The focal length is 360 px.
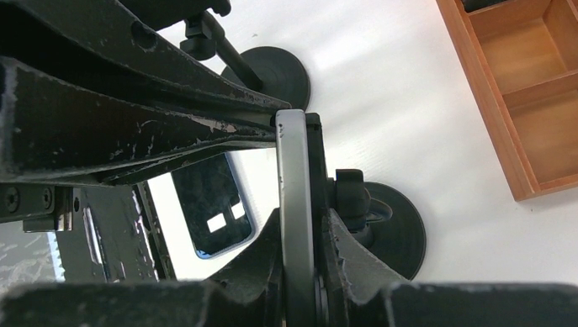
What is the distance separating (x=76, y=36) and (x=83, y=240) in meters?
0.43

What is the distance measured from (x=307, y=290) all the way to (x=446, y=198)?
0.962ft

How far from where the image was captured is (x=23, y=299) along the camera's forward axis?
0.117ft

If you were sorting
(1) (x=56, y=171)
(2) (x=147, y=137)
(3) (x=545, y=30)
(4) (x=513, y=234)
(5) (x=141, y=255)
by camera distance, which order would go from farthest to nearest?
(5) (x=141, y=255) → (3) (x=545, y=30) → (4) (x=513, y=234) → (2) (x=147, y=137) → (1) (x=56, y=171)

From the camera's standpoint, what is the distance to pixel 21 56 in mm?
89

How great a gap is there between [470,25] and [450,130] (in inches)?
3.87

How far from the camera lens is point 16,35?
0.08 metres

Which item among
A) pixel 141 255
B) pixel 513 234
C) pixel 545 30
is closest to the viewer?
pixel 513 234

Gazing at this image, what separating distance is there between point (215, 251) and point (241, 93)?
281 millimetres

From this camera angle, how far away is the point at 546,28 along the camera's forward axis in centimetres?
34.8

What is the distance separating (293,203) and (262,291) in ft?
0.09

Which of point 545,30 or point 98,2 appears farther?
point 545,30

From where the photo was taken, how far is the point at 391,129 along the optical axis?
37.3 centimetres

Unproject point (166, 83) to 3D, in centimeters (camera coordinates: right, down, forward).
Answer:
(-3.8, -2.5, 11.6)

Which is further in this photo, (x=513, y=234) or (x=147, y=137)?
(x=513, y=234)

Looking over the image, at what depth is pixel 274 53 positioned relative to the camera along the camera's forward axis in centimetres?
41.9

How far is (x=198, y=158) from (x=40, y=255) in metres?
0.41

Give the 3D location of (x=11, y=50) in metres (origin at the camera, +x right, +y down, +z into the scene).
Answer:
(-0.062, -0.025, 0.086)

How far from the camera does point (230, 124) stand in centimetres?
13.7

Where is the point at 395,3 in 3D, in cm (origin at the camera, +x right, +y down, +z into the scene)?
(12.1, -18.0, 40.7)

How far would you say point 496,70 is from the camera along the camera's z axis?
1.154 feet

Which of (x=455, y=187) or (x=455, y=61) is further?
(x=455, y=61)

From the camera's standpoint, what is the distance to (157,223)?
42.9cm
